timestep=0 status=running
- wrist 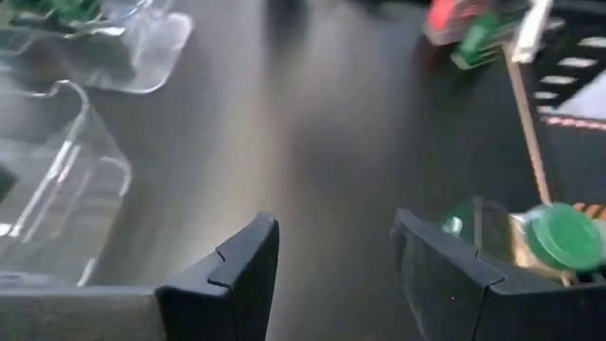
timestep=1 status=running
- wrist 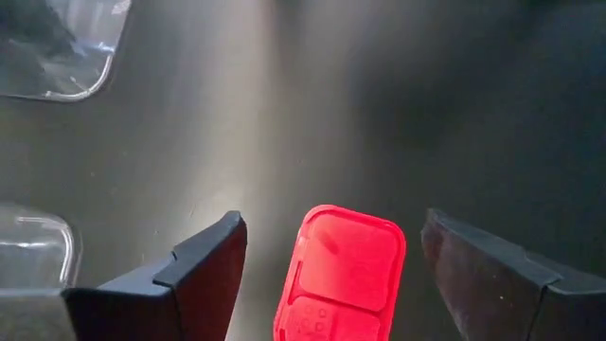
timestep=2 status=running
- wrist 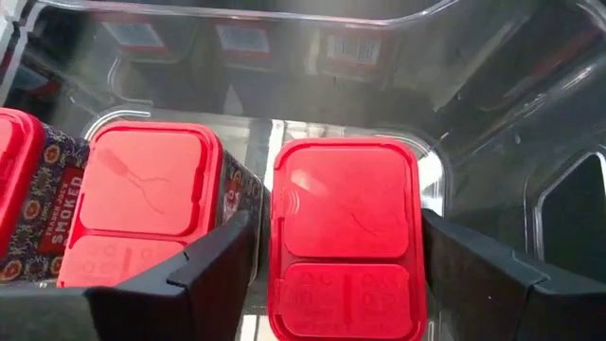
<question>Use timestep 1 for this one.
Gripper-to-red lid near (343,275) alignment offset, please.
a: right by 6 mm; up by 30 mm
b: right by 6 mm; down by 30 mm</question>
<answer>b</answer>
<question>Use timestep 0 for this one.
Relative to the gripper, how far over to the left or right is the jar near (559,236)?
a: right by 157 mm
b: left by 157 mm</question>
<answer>a</answer>
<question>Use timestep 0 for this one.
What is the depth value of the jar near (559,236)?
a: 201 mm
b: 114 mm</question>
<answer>a</answer>
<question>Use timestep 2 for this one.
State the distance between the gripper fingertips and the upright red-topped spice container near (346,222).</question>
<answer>15 mm</answer>
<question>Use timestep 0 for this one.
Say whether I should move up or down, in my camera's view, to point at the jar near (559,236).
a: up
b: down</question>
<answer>b</answer>
